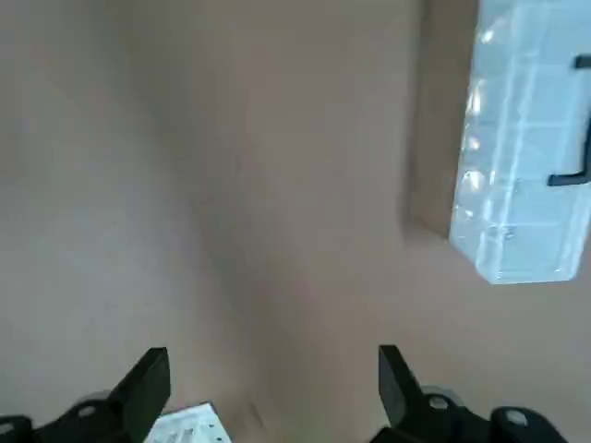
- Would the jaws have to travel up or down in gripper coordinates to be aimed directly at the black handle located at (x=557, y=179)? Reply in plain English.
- In the end effector's frame, pointing straight at the black handle located at (x=557, y=179) requires the gripper to move up.
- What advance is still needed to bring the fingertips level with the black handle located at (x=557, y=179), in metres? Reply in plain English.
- The fingertips would draw level with the black handle located at (x=557, y=179) after a forward move of 0.260 m.
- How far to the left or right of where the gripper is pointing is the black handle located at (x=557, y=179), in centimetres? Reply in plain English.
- The arm's lateral step to align the jaws with the black handle located at (x=557, y=179) is 30.5 cm to the right.
